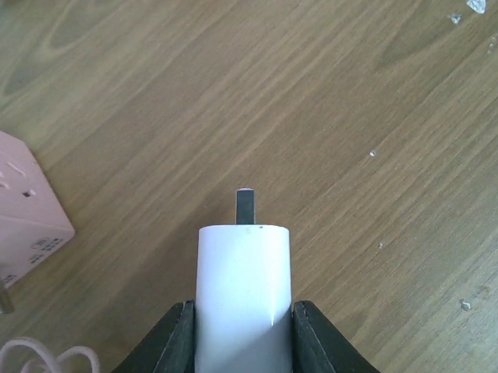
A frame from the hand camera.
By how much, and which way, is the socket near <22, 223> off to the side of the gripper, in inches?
3.3 in to the left
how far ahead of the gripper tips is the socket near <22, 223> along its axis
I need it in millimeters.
37 mm
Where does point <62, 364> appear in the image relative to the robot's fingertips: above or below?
below
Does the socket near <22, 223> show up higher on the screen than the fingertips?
yes
